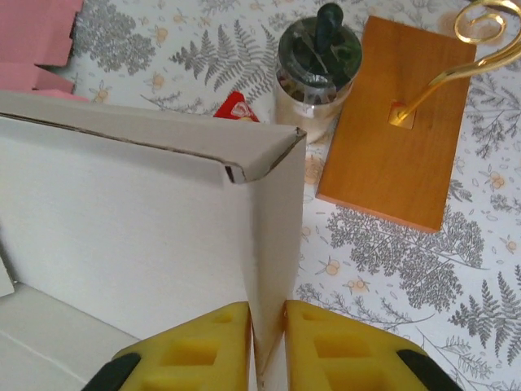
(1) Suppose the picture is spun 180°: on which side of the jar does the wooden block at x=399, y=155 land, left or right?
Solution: Left.
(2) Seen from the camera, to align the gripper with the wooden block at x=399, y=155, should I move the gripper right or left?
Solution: Right.
